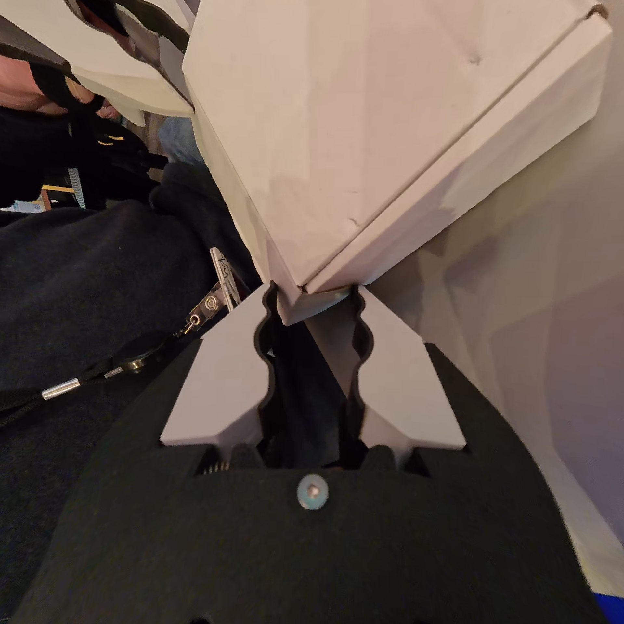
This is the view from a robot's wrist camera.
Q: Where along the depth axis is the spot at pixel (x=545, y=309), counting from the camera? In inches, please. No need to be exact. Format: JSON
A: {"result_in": 4}
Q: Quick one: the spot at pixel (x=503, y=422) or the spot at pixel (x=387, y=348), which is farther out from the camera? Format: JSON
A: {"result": "spot at pixel (x=387, y=348)"}
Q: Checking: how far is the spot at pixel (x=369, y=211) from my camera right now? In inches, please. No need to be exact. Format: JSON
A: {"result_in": 3}
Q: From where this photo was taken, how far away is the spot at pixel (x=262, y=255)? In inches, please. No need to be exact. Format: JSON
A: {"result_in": 6}
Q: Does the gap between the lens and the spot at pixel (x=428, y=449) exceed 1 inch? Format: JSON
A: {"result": true}
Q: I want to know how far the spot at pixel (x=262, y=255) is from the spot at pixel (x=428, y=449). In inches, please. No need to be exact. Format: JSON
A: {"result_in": 5}
